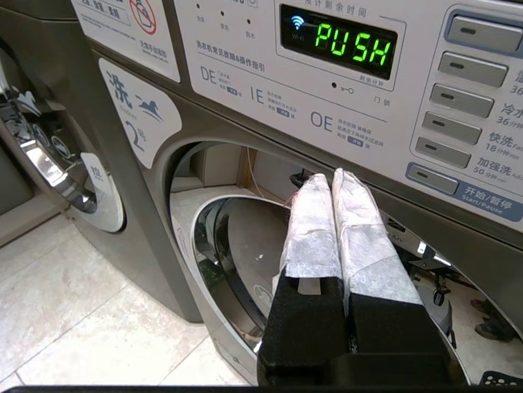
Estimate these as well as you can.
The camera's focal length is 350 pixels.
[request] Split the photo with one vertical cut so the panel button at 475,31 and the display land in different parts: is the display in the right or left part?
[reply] left
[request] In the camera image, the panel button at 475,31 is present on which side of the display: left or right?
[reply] right
